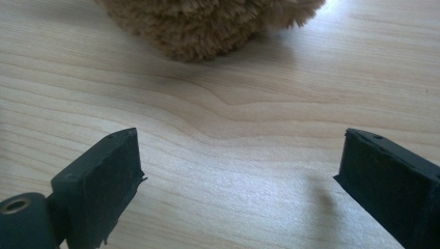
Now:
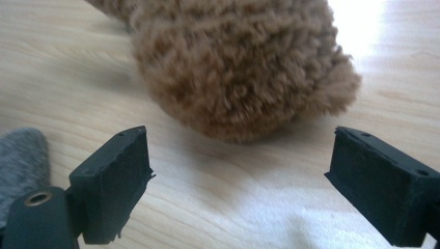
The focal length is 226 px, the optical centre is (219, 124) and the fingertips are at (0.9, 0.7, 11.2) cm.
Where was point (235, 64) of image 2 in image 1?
out of view
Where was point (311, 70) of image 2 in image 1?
out of view
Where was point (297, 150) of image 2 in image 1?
[263, 69]
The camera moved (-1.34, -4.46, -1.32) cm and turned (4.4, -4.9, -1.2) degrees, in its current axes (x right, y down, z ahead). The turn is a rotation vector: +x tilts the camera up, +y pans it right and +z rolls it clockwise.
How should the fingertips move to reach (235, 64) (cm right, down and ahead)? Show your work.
Match in image 1: out of view, so can't triangulate
Depth ≈ 10.9 cm
Right of the camera = (x - centre x) × depth / focal length = (235 - 219) × 10.9 / 226 = 0.8 cm
Down from the camera = (y - centre y) × depth / focal length = (64 - 124) × 10.9 / 226 = -2.9 cm
From the fingertips = (right, down, depth) - fingertips = (0.8, -2.9, 10.9) - (0.9, 0.7, 11.2) = (-0.1, -3.6, -0.3) cm
Between the fingers? no
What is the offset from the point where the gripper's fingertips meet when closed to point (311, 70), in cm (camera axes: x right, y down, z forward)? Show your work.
Match in image 1: out of view, so can't triangulate
Depth ≈ 12.7 cm
Right of the camera = (x - centre x) × depth / focal length = (311 - 219) × 12.7 / 226 = 5.2 cm
Down from the camera = (y - centre y) × depth / focal length = (70 - 124) × 12.7 / 226 = -3.0 cm
From the fingertips = (right, down, depth) - fingertips = (5.2, -3.0, 12.7) - (0.9, 0.7, 11.2) = (4.3, -3.7, 1.5) cm
Between the fingers? no
